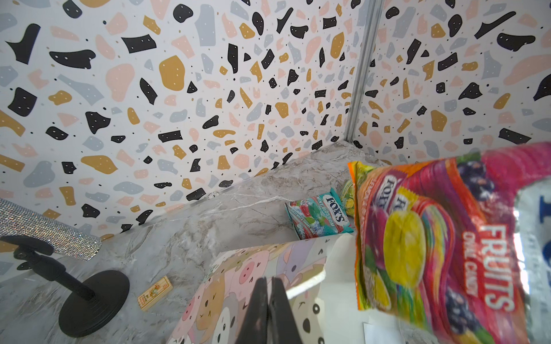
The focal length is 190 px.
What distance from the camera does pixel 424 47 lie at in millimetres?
547

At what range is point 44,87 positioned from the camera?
13.33 inches

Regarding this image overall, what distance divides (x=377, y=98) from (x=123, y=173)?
2.726 feet

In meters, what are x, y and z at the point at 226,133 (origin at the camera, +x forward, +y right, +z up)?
(0.566, -0.133, 0.134)

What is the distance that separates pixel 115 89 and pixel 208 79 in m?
0.189

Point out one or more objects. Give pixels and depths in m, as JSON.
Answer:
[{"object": "black round stand", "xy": [95, 300], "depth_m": 0.379}, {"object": "small wooden block", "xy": [155, 293], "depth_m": 0.389}]

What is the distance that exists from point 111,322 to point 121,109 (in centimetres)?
40.0

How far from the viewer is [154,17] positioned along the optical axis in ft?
1.208

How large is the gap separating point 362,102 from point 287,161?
370mm

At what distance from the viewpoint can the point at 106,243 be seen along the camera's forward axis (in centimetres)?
50.4

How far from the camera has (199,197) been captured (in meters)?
0.626

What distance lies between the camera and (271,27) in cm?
48.4

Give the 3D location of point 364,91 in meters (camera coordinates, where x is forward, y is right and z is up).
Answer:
(0.736, 0.353, 0.326)

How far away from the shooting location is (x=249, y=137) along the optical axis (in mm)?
614

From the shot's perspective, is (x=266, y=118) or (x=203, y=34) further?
(x=266, y=118)

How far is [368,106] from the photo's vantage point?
0.742 meters

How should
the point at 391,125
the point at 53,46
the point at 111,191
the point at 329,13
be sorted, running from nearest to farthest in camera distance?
the point at 53,46 < the point at 111,191 < the point at 329,13 < the point at 391,125

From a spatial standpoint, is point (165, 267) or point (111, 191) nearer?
point (165, 267)
